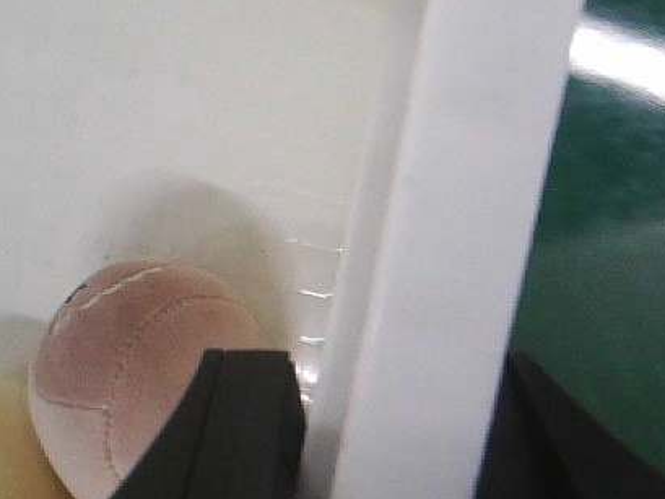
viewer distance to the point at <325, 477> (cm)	8.8
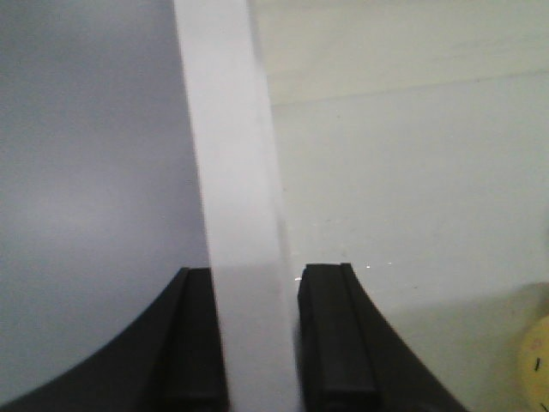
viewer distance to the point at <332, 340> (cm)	8.2
